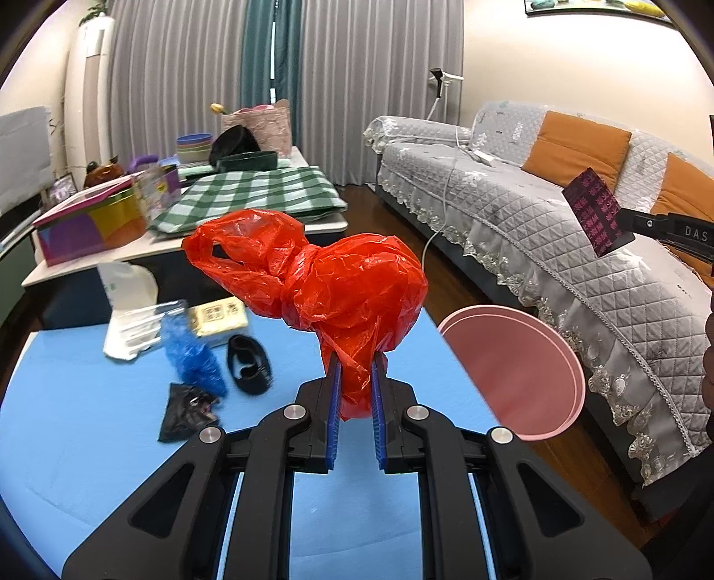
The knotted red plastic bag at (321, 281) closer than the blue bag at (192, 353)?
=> yep
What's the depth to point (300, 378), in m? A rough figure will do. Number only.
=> 0.26
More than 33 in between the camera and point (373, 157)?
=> yep
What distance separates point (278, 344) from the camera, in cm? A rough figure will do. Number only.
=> 29
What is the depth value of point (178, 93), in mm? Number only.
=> 1280
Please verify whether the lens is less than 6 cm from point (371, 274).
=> nope
